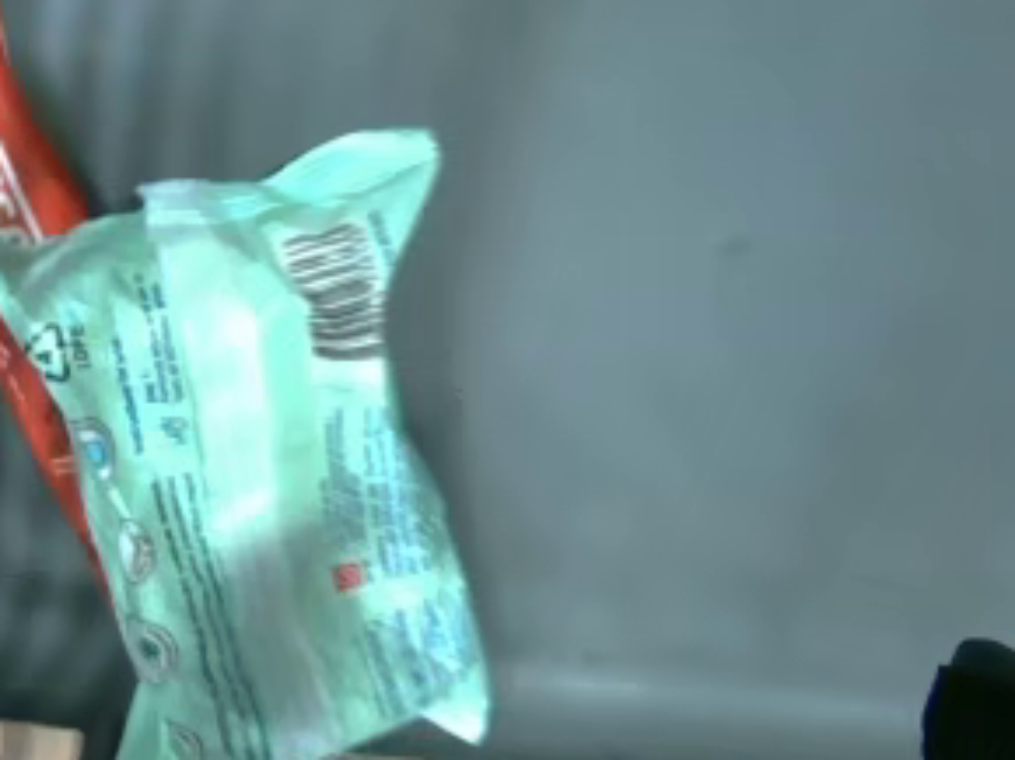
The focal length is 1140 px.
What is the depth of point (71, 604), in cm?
23.1
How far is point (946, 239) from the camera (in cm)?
23.1
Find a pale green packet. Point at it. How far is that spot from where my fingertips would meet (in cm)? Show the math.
Where the fingertips would meet: pixel (360, 709), depth: about 9.5 cm
Pale green packet: pixel (194, 316), depth: about 18.2 cm
Forward = object depth - fingertip depth = 18.2 - 9.5 = 8.7 cm
Right of the fingertips: about -2.7 cm
Down from the fingertips: about -3.2 cm
Distance = sqrt(forward^2 + right^2 + down^2) = sqrt(8.7^2 + (-2.7)^2 + (-3.2)^2) = 9.7 cm
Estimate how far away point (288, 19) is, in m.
0.205
